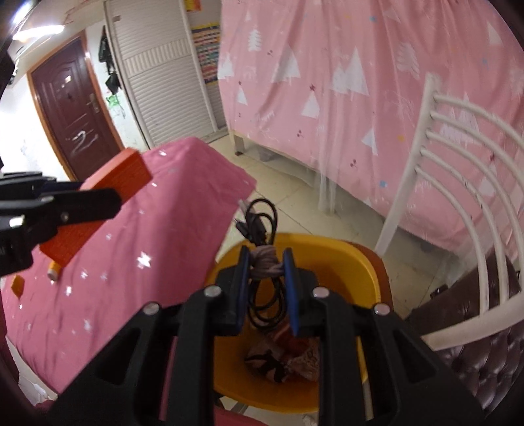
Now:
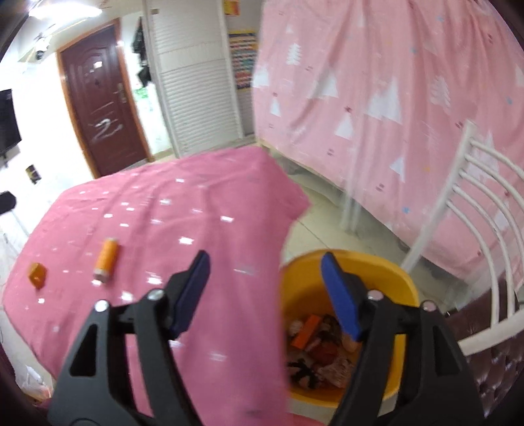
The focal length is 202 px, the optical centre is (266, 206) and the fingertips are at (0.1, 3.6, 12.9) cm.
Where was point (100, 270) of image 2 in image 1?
[51, 270]
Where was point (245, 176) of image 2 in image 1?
[169, 167]
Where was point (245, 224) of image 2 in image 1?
[154, 215]
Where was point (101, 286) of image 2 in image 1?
[54, 284]
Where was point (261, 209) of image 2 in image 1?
[171, 199]
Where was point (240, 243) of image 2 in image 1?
[145, 235]
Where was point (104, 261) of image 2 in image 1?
[53, 262]
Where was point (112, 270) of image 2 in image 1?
[61, 269]
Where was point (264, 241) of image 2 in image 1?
[167, 230]
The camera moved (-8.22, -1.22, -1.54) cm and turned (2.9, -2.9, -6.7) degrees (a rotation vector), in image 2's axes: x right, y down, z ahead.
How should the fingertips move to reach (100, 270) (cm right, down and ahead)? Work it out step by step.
In image 1: (51, 270)
Lens distortion: too large to triangulate
Depth ≈ 14.2 cm
Right of the camera ≈ -16.4 cm
Down from the camera ≈ 6.3 cm
From the fingertips = (right, down, depth) − fingertips = (-16.4, 6.3, 14.2) − (0.1, 3.6, 12.9) = (-16.5, 2.7, 1.3) cm
Between the fingers? no
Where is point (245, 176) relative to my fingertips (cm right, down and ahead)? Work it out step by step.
In image 1: (169, 167)
Lens distortion: too large to triangulate
Depth ≈ 26.6 cm
Right of the camera = (x − centre x) × depth ÷ focal length = (245 − 266) × 26.6 ÷ 202 = -2.8 cm
Down from the camera = (y − centre y) × depth ÷ focal length = (176 − 206) × 26.6 ÷ 202 = -4.0 cm
From the fingertips = (right, down, depth) − fingertips = (-2.8, -4.0, 26.6) − (0.1, 3.6, 12.9) = (-2.9, -7.6, 13.7) cm
Between the fingers? no
